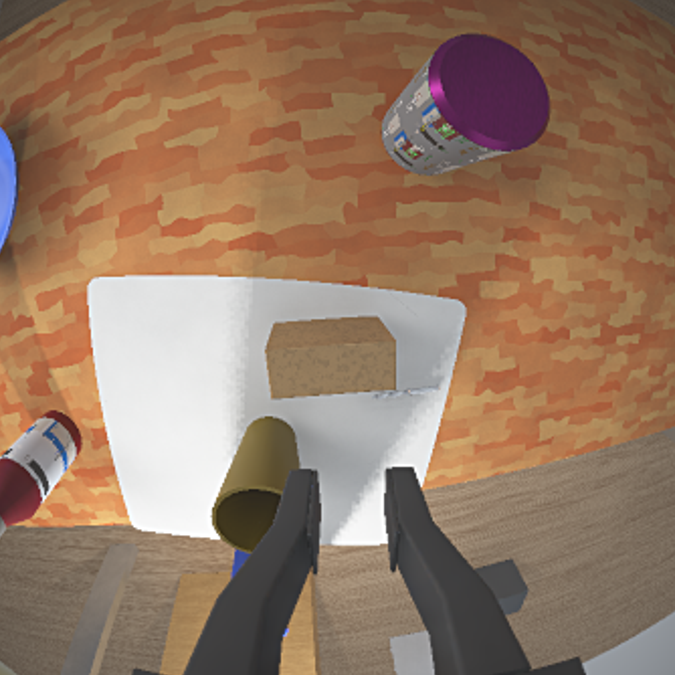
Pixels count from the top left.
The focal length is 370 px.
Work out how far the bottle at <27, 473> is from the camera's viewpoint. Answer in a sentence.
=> Its depth is about 21.5 cm.
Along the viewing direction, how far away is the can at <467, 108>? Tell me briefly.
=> Depth: 14.3 cm.
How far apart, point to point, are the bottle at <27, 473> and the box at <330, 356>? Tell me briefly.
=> Straight line: 26.6 cm.
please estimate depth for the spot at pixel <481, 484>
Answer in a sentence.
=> It's about 130.7 cm away.
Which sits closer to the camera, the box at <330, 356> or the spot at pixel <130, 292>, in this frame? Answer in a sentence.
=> The box at <330, 356> is in front.
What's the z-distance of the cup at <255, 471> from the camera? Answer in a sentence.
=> The cup at <255, 471> sits about 22.5 cm away.
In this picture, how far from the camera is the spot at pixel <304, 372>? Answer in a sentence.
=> The depth is 23.1 cm.
